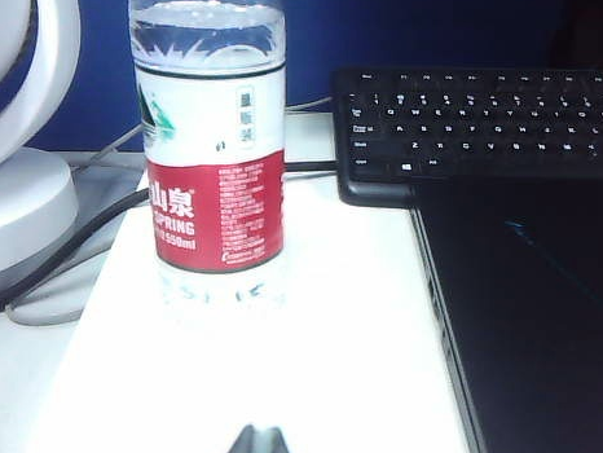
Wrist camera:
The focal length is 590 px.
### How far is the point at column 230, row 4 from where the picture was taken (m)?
around 0.223 m

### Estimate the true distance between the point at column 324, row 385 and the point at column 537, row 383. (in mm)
around 87 mm

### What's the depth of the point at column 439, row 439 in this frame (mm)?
around 232 mm

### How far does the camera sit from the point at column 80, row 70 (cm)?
around 59.2 cm

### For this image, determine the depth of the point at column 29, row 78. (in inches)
around 16.0 in

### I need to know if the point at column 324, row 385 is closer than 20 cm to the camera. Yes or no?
no

